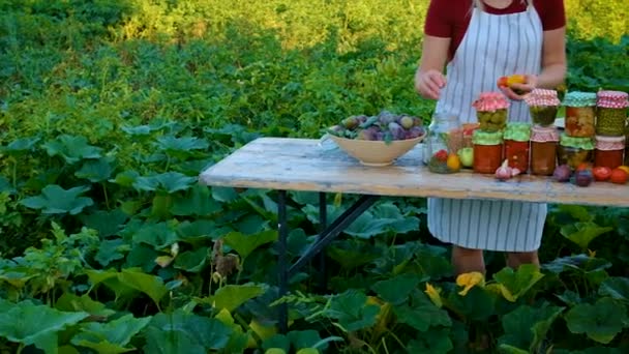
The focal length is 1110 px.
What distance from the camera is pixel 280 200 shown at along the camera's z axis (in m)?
3.42

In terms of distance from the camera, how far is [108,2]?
366 inches

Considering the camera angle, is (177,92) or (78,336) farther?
(177,92)

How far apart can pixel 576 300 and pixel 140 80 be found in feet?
14.0

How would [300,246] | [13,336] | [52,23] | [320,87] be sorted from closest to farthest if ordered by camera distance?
[13,336] < [300,246] < [320,87] < [52,23]

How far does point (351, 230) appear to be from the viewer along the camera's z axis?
4.21 m

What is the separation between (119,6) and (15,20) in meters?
1.00

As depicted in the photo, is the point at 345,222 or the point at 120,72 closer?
the point at 345,222

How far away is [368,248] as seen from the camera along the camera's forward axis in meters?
4.22

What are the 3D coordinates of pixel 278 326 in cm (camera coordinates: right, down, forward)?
(-12, 48, 358)

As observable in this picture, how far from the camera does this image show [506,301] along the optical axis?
12.0ft

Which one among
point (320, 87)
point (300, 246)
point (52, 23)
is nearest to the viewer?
point (300, 246)

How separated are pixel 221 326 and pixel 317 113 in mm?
2614

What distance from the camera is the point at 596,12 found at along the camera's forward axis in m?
10.4

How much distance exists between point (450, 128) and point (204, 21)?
245 inches

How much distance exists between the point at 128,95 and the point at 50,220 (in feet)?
6.33

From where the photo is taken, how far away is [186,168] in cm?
489

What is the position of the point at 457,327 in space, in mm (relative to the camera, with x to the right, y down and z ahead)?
(460, 483, 3555)

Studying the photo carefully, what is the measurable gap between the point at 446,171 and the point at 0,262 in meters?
1.66

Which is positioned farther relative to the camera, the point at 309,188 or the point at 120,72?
the point at 120,72

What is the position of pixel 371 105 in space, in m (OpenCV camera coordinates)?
(0.33, -0.41, 6.34)

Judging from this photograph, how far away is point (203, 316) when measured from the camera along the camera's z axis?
356 cm

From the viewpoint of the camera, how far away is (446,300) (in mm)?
3686
